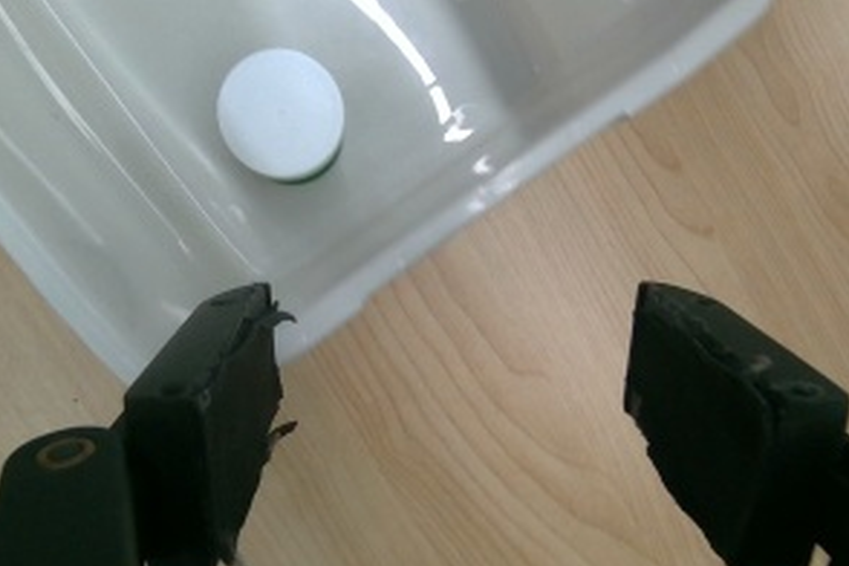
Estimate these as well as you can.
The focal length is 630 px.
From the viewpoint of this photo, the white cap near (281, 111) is 0.189 m away.
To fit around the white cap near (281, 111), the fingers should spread 0.037 m.
